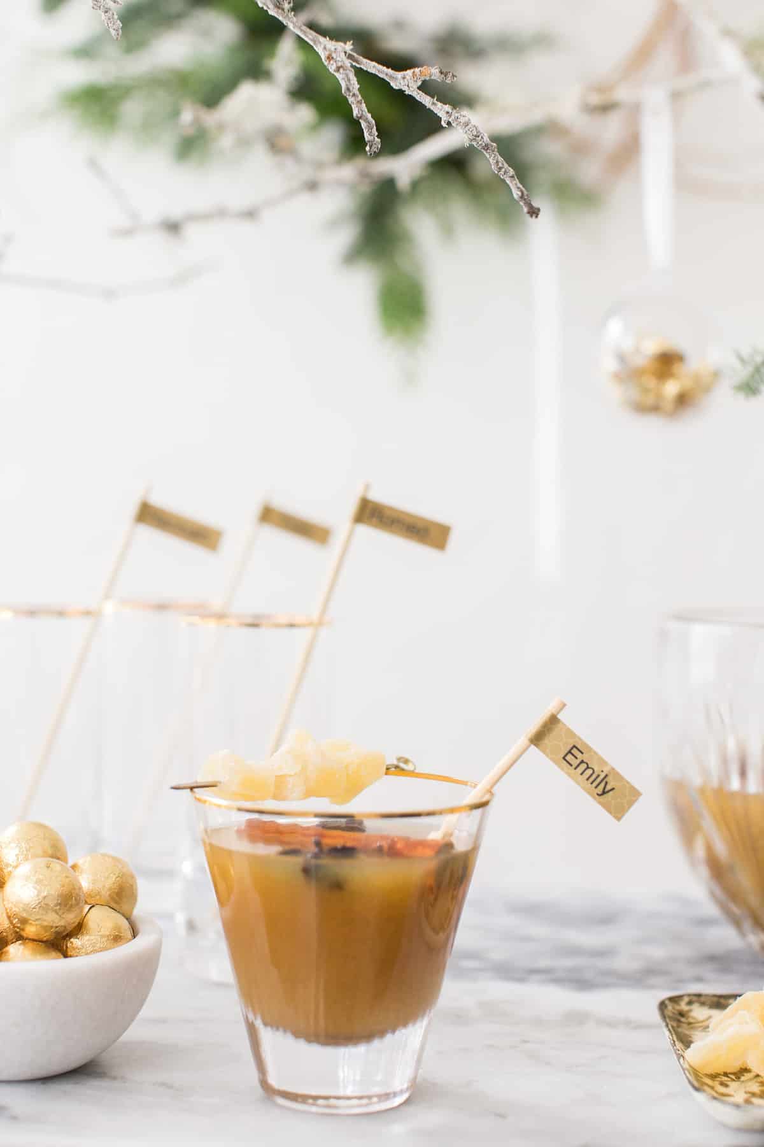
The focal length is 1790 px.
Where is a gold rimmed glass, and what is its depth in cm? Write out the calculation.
Position in the image: (235, 722)
Edge pixels: (187, 966), (266, 615)
Apparent size = sqrt((266 - 187)**2 + (966 - 615)**2) = 360 px
Real size ~ 13.3 cm
Distance = focal length * real size / apparent size = 1790 * 13.3 / 360 = 66.1 cm
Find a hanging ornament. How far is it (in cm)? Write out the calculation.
Position in the image: (654, 310)
Edge pixels: (656, 87), (659, 413)
Apparent size = sqrt((659 - 656)**2 + (413 - 87)**2) = 326 px
Real size ~ 17.0 cm
Distance = focal length * real size / apparent size = 1790 * 17.0 / 326 = 93.3 cm
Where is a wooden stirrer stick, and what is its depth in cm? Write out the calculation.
Position in the image: (78, 668)
Edge pixels: (21, 819), (147, 487)
Apparent size = sqrt((147 - 21)**2 + (819 - 487)**2) = 355 px
Real size ~ 13.4 cm
Distance = focal length * real size / apparent size = 1790 * 13.4 / 355 = 67.6 cm
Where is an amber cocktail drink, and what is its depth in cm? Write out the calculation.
Position in the image: (340, 938)
Edge pixels: (329, 1108), (359, 798)
Apparent size = sqrt((359 - 329)**2 + (1108 - 798)**2) = 311 px
Real size ~ 9.0 cm
Distance = focal length * real size / apparent size = 1790 * 9.0 / 311 = 51.8 cm
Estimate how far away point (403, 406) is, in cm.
106.3
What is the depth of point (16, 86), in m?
1.04
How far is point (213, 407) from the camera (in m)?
1.07
